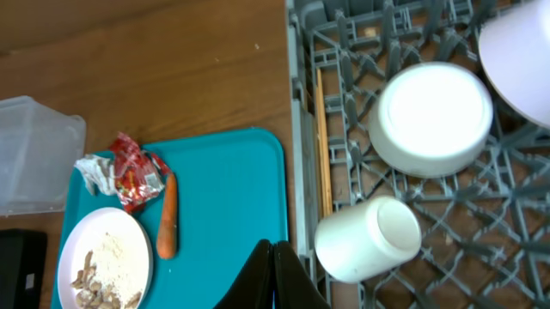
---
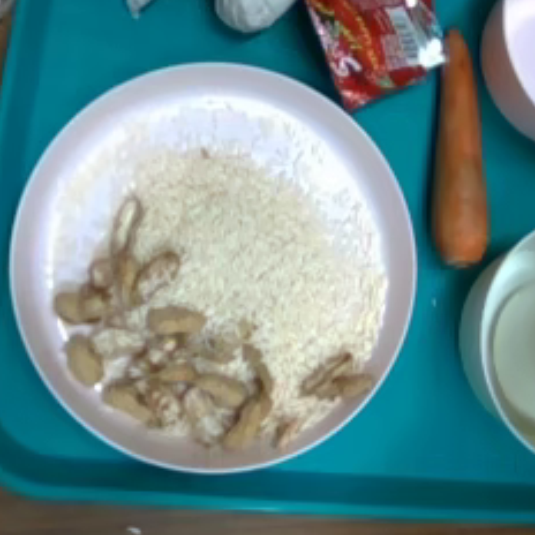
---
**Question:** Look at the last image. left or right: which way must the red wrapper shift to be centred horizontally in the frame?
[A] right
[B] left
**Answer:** B

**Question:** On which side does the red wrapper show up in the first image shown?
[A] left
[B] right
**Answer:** A

